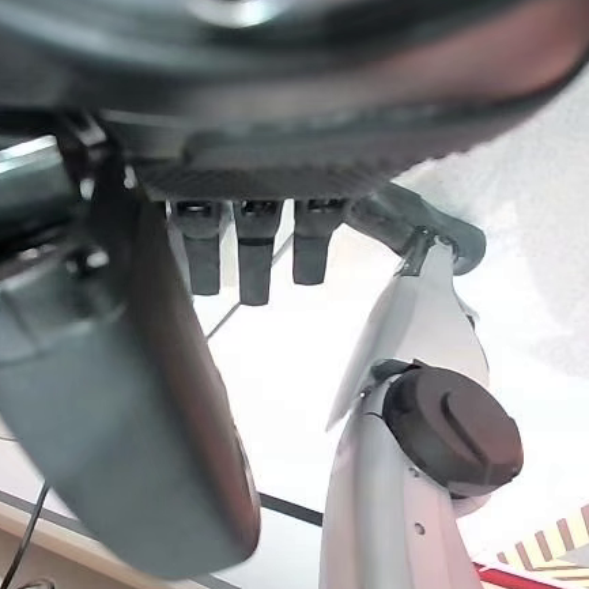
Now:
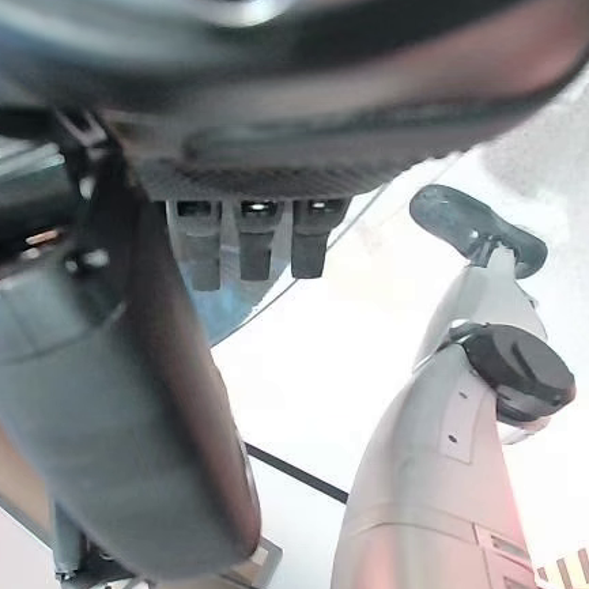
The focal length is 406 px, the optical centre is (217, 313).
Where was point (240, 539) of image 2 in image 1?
on the gripper
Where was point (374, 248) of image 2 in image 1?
hidden
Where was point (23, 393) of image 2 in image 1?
on the gripper
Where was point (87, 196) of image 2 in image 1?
on the gripper
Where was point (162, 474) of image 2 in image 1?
on the gripper
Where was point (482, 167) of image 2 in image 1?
hidden
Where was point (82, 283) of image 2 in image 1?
on the gripper
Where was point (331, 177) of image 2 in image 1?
on the gripper
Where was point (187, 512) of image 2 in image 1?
on the gripper
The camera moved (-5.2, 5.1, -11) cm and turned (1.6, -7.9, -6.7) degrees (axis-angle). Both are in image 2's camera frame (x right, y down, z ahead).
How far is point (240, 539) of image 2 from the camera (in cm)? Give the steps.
In image 1: it moves with the camera, so can't triangulate
Estimated depth ≈ 7.7 cm
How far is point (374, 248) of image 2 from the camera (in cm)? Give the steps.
In image 1: hidden, so can't triangulate
Estimated depth ≈ 66.8 cm
